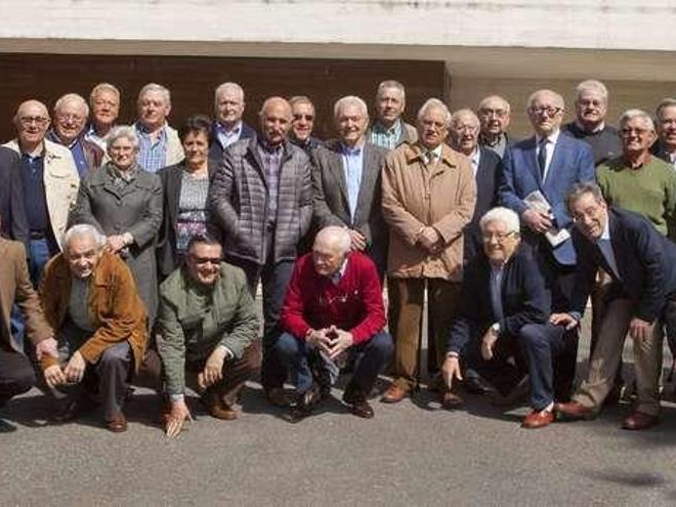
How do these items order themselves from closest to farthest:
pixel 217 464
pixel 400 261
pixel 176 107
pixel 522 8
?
pixel 217 464
pixel 400 261
pixel 522 8
pixel 176 107

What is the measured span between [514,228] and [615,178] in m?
0.75

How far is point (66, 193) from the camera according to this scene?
673 cm

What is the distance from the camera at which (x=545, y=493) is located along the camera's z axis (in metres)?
5.12

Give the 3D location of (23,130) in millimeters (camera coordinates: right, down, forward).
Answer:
(-1876, -732, 6742)

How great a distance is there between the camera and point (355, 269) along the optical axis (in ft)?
20.8

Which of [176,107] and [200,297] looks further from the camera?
[176,107]

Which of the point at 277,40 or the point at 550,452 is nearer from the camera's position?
the point at 550,452

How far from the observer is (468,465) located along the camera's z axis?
5516mm

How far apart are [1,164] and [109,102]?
0.90 meters

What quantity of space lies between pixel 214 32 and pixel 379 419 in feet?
17.9

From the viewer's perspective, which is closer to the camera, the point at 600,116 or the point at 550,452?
the point at 550,452

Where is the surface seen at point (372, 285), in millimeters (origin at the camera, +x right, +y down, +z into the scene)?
(192, 178, 6328)

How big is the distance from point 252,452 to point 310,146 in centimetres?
215

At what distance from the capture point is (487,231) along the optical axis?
20.9 feet

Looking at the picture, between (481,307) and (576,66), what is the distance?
19.5 feet

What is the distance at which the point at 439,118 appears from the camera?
669 centimetres

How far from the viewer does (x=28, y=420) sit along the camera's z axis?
618 cm

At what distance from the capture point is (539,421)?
6.17m

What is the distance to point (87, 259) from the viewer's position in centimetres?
595

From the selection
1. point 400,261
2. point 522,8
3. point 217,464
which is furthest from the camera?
point 522,8

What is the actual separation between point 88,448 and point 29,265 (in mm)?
1513

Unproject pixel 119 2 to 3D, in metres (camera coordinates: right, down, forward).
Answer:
(-2.05, -2.35, 10.61)
